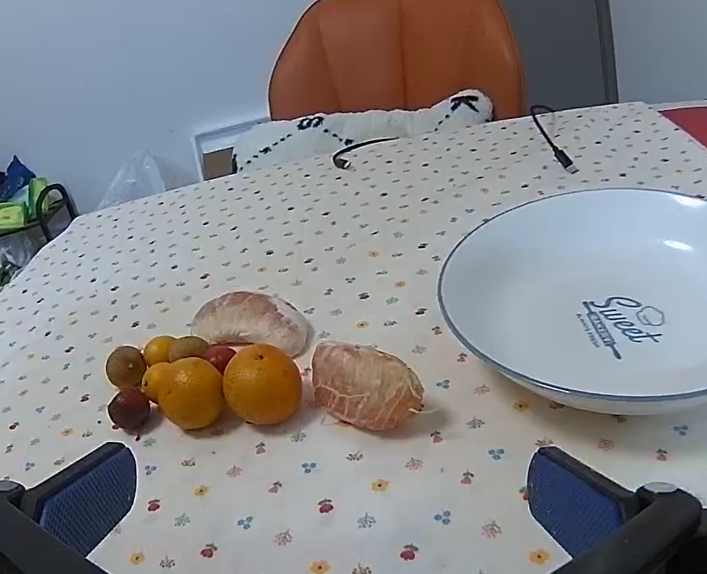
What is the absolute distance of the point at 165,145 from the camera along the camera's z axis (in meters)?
1.881

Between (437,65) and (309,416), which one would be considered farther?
(437,65)

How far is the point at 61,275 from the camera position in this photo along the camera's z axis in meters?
0.556

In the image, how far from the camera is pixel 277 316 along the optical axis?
0.374 meters

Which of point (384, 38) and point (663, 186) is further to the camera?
point (384, 38)

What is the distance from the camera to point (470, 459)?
265 millimetres

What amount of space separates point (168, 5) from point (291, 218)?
1.454 m

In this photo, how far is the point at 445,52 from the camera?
0.989 meters

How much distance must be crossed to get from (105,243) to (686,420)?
0.555m

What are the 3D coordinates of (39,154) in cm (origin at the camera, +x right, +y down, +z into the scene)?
(-106.8, -45.9, 187.1)

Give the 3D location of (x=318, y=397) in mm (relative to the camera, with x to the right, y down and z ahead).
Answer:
(-18, 56, 309)

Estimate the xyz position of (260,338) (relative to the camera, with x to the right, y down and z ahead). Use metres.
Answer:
(-0.056, 0.031, 0.369)

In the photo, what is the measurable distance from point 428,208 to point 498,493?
29.7 cm

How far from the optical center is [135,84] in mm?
1777

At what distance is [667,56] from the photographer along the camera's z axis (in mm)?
1376

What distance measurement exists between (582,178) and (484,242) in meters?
0.185

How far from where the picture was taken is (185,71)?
176.8 centimetres

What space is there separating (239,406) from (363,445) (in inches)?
2.58

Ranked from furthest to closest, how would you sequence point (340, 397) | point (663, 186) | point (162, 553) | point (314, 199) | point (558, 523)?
point (314, 199)
point (663, 186)
point (340, 397)
point (162, 553)
point (558, 523)

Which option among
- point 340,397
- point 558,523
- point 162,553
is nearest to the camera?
point 558,523

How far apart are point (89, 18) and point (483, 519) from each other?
1.918m

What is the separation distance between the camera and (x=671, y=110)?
0.611 m

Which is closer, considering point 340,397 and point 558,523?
point 558,523
